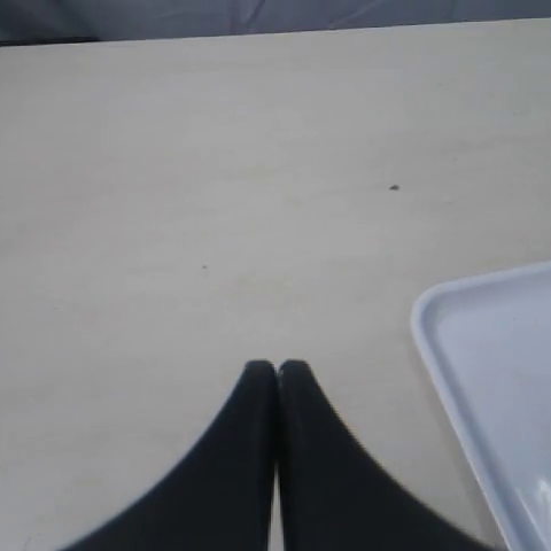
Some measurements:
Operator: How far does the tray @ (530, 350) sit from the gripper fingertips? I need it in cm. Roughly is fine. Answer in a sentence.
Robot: The gap is 26 cm.
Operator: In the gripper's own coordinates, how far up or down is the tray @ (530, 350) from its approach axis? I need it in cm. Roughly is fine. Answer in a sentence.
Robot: Go 10 cm down.
